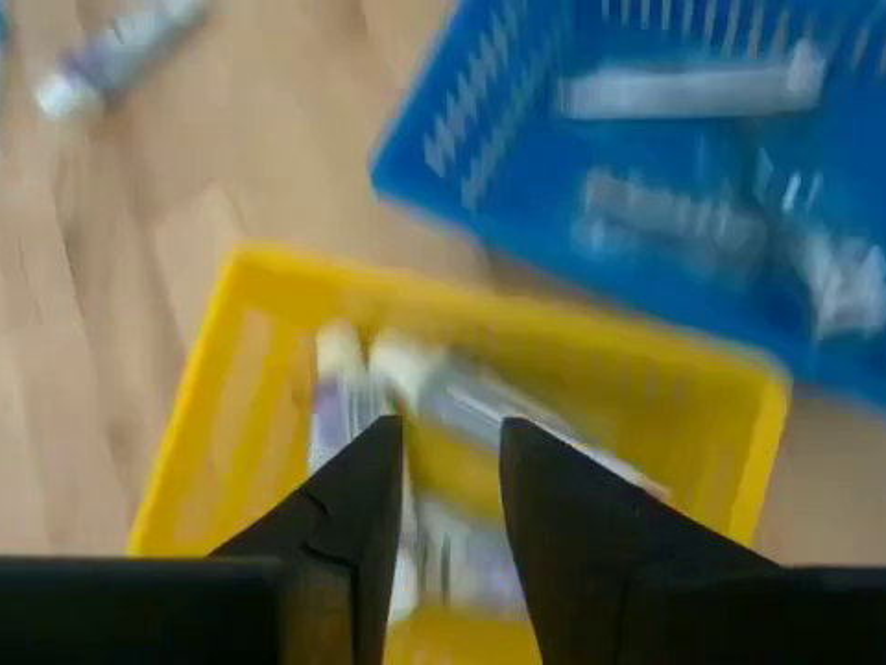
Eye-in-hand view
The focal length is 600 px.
**What's the horizontal offset of the small toothpaste tube at (x=100, y=71) from the tool tip in this view?
A: left: 6.5in
B: right: 6.5in**
A

**how far away is the small toothpaste tube at (x=100, y=71) from the camera in this shot
A: 19.3in
B: 12.0in**
B

**Based on the wrist camera, what up or down move of the end effector aligns it with the small toothpaste tube at (x=100, y=71)?
A: up: 3.0in
B: down: 3.0in**
A

